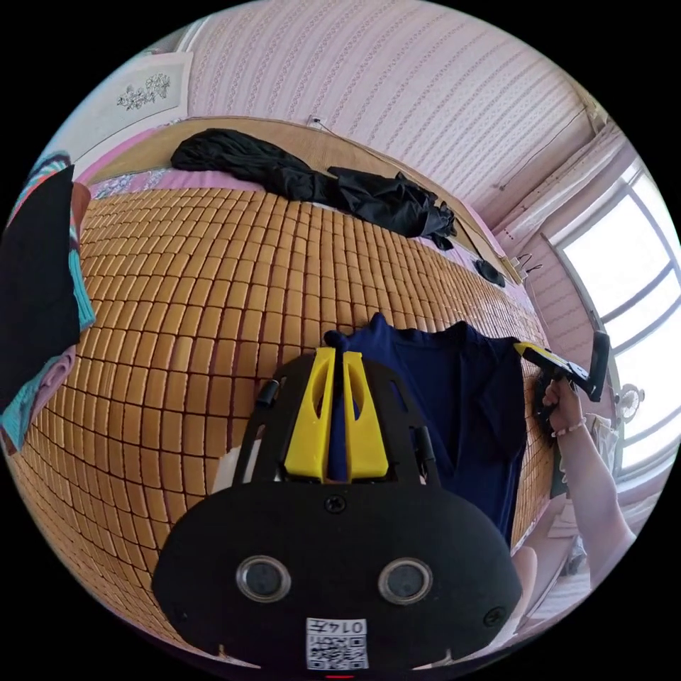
How far is the surface at x=387, y=289 from where the picture was taken? Answer: 34.3 cm
Find the real distance, not the image one, between the surface at x=240, y=379 and the surface at x=213, y=245. Answer: 20.7 cm
Find the depth of the surface at x=240, y=379. Answer: 19.0 cm
Say the depth of the surface at x=408, y=451. Answer: 6.5 cm
Say the depth of the surface at x=392, y=520. Answer: 4.1 cm
Which object, the surface at x=430, y=274 or the surface at x=217, y=220, has more distance to the camera? Answer: the surface at x=430, y=274
Work out how far the surface at x=213, y=245 is from the camera's viewpoint. Answer: 23.3 cm
Estimate the distance that separates the surface at x=387, y=289 and the surface at x=392, y=520. Answer: 34.4 cm
